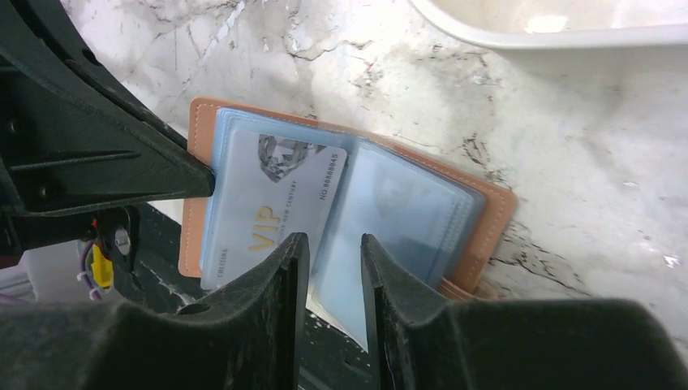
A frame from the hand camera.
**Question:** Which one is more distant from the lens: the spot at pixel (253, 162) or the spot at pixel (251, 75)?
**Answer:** the spot at pixel (251, 75)

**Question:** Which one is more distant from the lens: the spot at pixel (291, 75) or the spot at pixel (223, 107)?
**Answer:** the spot at pixel (291, 75)

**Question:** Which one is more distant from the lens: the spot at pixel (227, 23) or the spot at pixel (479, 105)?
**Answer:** the spot at pixel (227, 23)

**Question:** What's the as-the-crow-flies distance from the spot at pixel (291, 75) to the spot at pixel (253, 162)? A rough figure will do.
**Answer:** 0.06 metres

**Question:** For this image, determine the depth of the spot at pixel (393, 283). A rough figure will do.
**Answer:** 0.09 metres

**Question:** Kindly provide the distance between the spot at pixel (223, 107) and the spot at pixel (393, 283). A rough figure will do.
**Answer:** 0.11 metres

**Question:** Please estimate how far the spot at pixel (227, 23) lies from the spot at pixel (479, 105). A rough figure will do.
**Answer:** 0.17 metres

